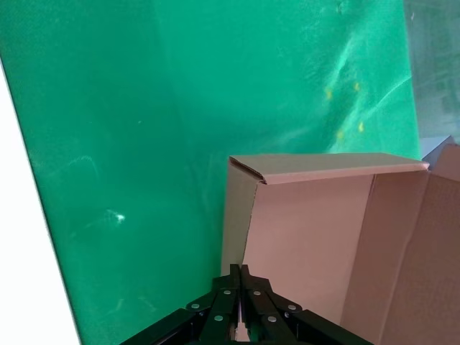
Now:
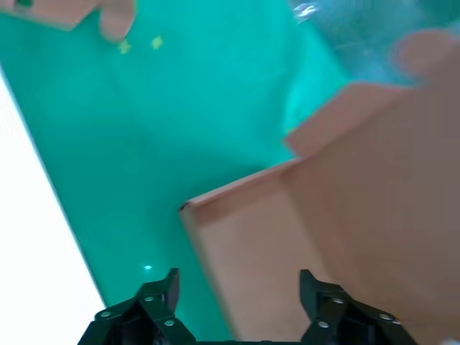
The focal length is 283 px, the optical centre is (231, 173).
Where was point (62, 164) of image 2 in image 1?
[20, 39]
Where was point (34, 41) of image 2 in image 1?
out of view
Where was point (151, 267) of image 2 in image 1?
[123, 219]
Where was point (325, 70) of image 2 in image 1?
[395, 24]
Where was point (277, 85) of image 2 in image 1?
[337, 23]
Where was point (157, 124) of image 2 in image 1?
[176, 24]
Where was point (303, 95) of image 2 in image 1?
[361, 49]
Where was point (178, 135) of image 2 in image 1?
[200, 50]
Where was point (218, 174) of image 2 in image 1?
[236, 120]
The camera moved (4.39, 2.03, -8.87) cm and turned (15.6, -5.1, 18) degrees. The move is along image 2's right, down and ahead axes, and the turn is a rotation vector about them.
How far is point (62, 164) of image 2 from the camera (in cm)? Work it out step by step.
Match in image 1: (20, 39)
Lens distortion: small
Without the rotation = (20, 39) rotated by (-15.6, 5.1, -18) degrees = (51, 186)
Shift in y = 186 - 164 = 22 px
Pixels from centre = 186 - 173 = 13 px
Depth = (focal length * move down - pixels from centre * move ahead) / shift = (283 * 2.03 - 13 * (-8.87)) / 22 = (574.49 - (-115.31)) / 22 = 689.8 / 22 = 31.4 cm
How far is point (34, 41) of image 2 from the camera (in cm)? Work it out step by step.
Match in image 1: out of view, so can't triangulate
Estimated depth: about 36.5 cm
